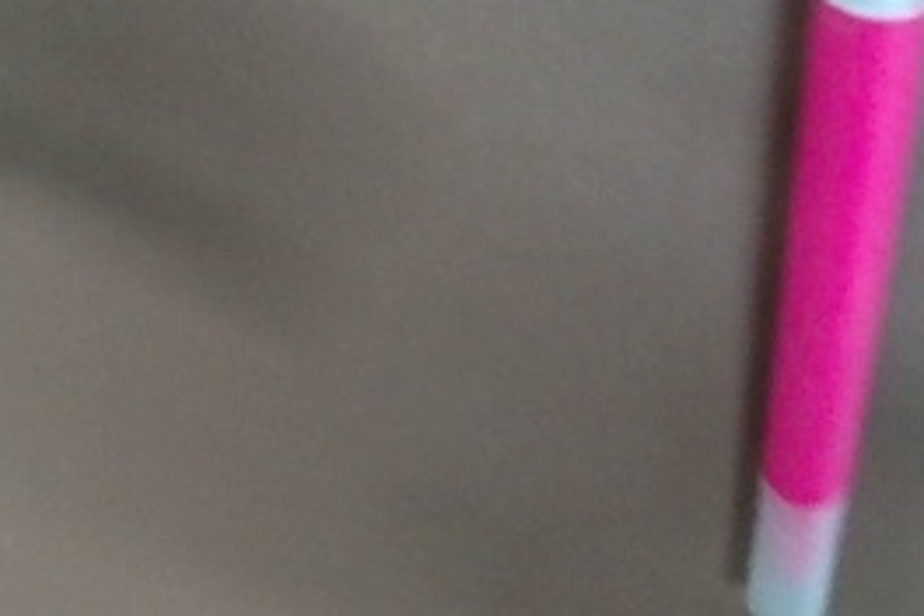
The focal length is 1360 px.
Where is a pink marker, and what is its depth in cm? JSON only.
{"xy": [873, 22], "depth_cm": 18.5}
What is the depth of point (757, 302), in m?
0.229
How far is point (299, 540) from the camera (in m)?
0.274
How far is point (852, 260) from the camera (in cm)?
21.1
